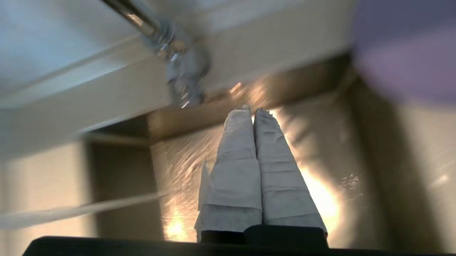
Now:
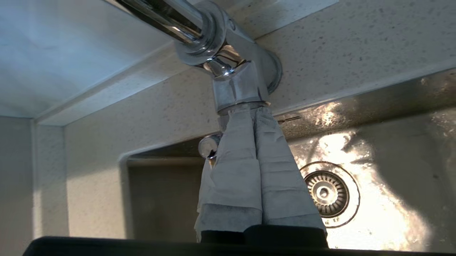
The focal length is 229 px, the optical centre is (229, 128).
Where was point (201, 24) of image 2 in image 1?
[158, 24]
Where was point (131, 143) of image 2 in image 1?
[90, 120]
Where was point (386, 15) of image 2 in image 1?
[272, 30]
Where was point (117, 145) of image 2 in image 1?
[76, 123]
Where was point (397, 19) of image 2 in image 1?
[277, 33]
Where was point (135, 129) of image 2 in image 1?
[95, 107]
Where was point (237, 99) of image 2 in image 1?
[180, 75]
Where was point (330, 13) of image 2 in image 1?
[241, 26]
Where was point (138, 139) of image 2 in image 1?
[97, 116]
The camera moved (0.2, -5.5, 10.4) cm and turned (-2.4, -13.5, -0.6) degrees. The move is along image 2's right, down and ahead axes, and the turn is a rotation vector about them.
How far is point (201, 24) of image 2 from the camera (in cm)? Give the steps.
Same point in image 1: (158, 24)
Lens distortion: small
Corrected for the turn = (158, 24) rotated by (2.4, 13.5, 0.6) degrees = (214, 17)
Parallax in x = 214 - 201 = 13 px
Pixels from centre = 214 - 229 = -15 px
Depth = (focal length * move right - pixels from centre * move ahead) / parallax = (229 * 0.2 - (-15) * 10.4) / 13 = (45.8 - (-156)) / 13 = 201.8 / 13 = 15.5 cm
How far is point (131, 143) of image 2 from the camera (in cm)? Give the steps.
Same point in image 1: (90, 120)
Lens distortion: small
Corrected for the turn = (90, 120) rotated by (2.4, 13.5, 0.6) degrees = (156, 111)
Parallax in y = 111 - 143 = -32 px
Pixels from centre = 111 - 128 = -17 px
Depth = (focal length * move down - pixels from centre * move ahead) / parallax = (229 * (-5.5) - (-17) * 10.4) / (-32) = (-1259.5 - (-176.8)) / (-32) = -1082.7 / (-32) = 33.8 cm
